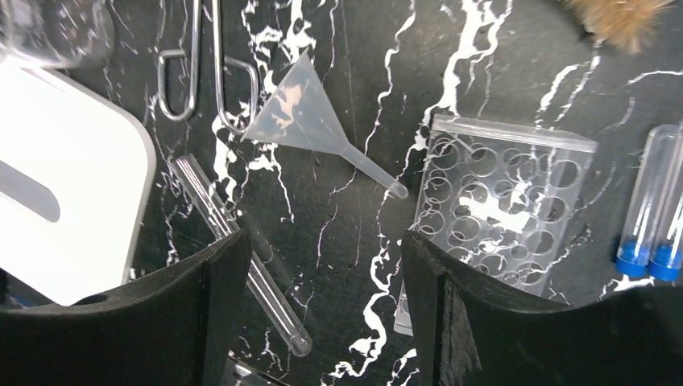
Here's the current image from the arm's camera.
- What's the distance from my viewpoint to the point at column 149, row 123 in millimetres? Tell me briefly.
- It's 260 mm away.
- Checking: how far is the point at column 490, row 221 from my camera right now in millimetres? Tell me briefly.
- Depth: 216 mm.
- How far does the point at column 253, row 57 lie from the point of view of this shot in millimetres? Tell me briefly.
- It's about 223 mm away.
- what depth is the point at column 182, row 91 at
Measure in millimetres. Tell me briefly.
- That's 244 mm.
